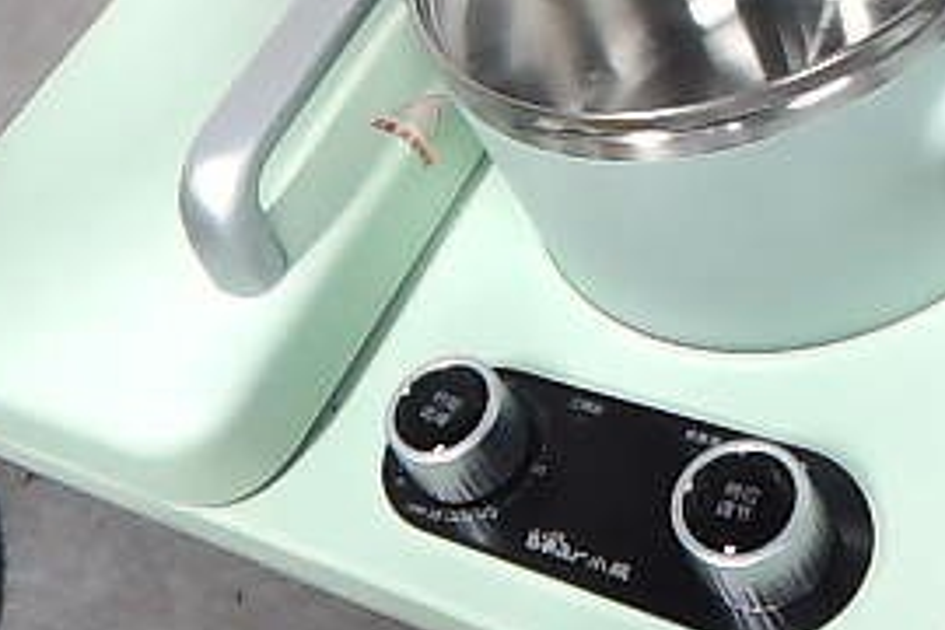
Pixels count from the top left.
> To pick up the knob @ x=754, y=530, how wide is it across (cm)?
3.0
